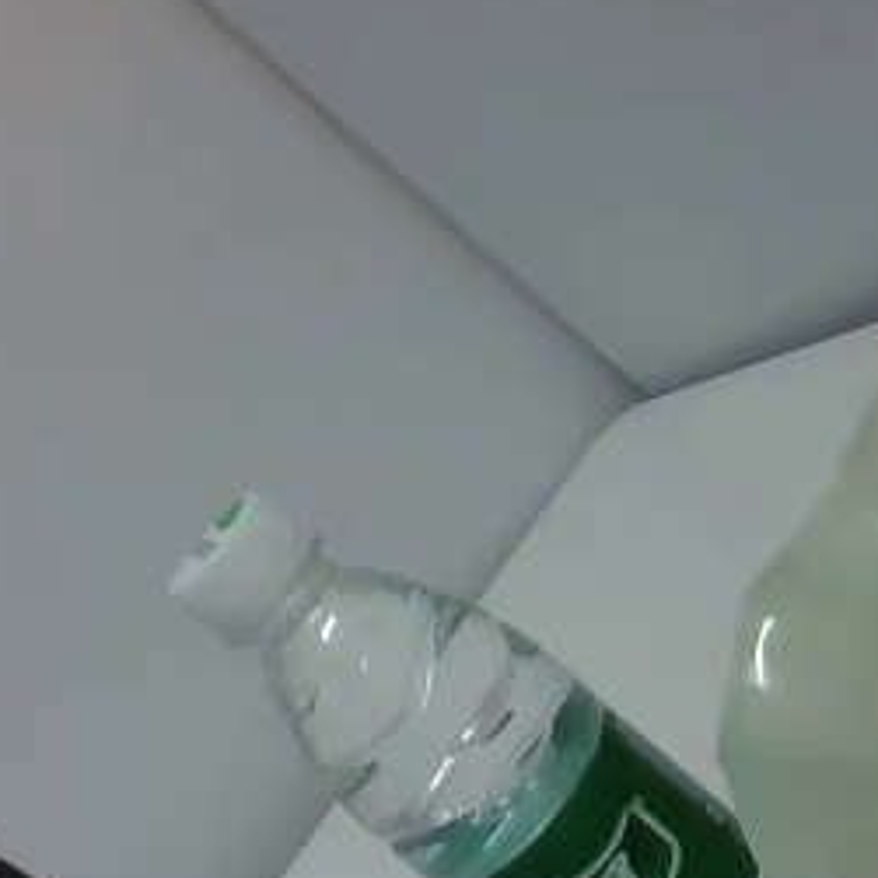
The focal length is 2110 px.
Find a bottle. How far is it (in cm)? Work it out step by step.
Pixel: (470, 753)
Opposite edges: (420, 868), (575, 683)
Span in pixels = sqrt((575 - 420)^2 + (868 - 683)^2) = 241 px
True span ≈ 5.7 cm
Depth = focal length * true span / span in pixels = 2110 * 5.7 / 241 = 49.9 cm
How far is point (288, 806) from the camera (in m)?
0.935
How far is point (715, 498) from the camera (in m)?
0.799
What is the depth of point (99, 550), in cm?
89.9
